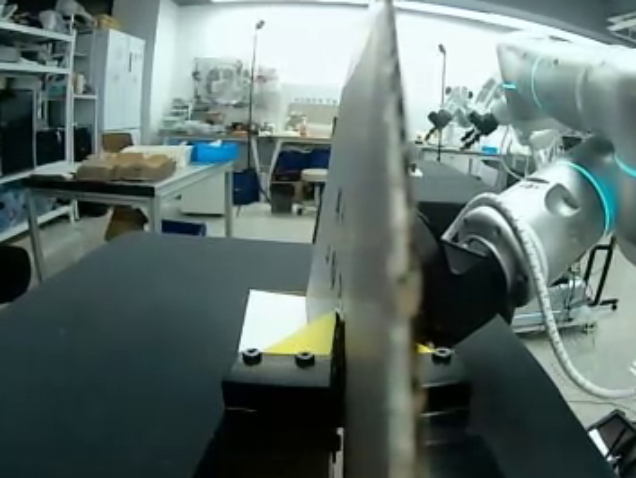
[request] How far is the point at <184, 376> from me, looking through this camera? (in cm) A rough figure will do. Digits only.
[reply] 36
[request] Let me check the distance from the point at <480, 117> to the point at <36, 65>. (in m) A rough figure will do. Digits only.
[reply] 3.13
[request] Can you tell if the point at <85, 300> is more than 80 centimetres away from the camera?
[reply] nope
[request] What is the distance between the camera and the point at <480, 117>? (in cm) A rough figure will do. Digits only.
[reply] 133
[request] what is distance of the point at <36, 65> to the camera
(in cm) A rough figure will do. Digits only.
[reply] 215
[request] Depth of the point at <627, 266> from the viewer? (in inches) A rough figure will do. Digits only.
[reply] 92
